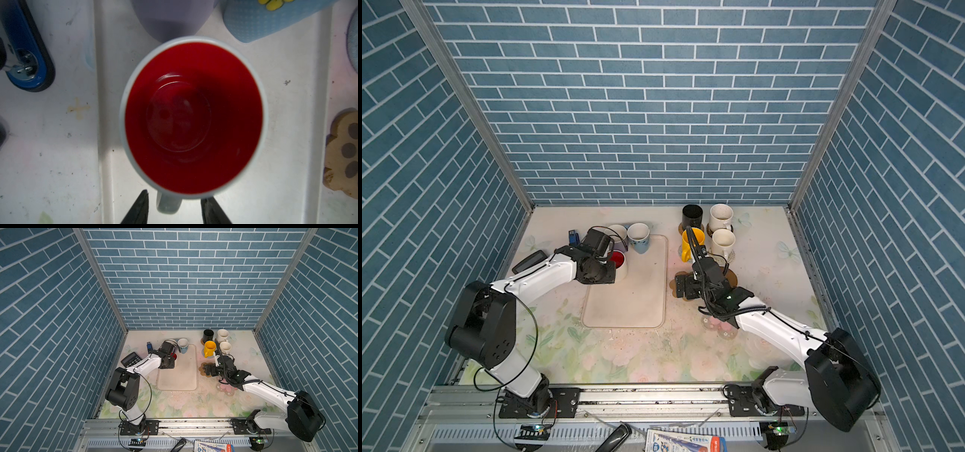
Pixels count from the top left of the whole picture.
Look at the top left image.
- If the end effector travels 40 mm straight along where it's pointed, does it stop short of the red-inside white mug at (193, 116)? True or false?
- true
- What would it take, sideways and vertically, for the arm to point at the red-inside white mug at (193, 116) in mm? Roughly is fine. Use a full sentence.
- Getting the TCP in line with the red-inside white mug at (193, 116) takes 24 mm right and 29 mm up.
